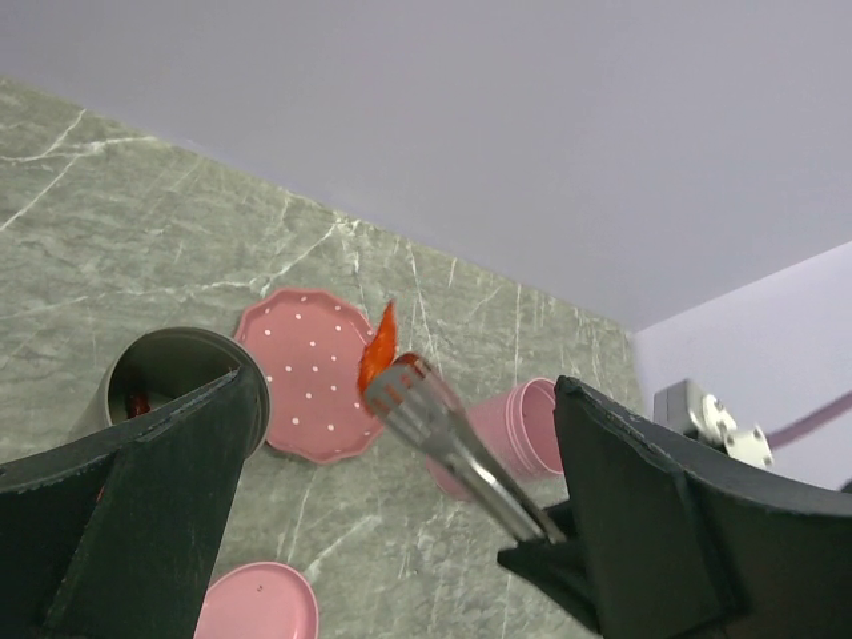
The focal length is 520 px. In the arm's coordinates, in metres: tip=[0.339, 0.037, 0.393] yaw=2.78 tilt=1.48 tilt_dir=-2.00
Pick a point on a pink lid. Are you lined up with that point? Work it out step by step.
Pink lid: at (264, 599)
Spot straight below the gripper: (122, 553)
Offset right in the image ~ 0.117 m
Offset up in the image ~ -0.025 m
Image right, in the arm's axes = (cos(yaw), sin(yaw)) = (cos(2.78), sin(2.78)) = (-0.935, 0.354)
Image up, in the arm's axes = (-sin(yaw), cos(yaw)) = (-0.354, -0.935)
Move = offset right * image right + offset up * image up = 0.117 * (-0.935, 0.354) + (-0.025) * (-0.354, -0.935) = (-0.101, 0.065) m
New position = tip + move = (0.339, 0.037) + (-0.101, 0.065) = (0.238, 0.102) m
Distance to move = sqrt((-0.101)**2 + 0.065**2) = 0.120 m
Lined up (within 0.02 m)? 0.120 >= 0.02, so no
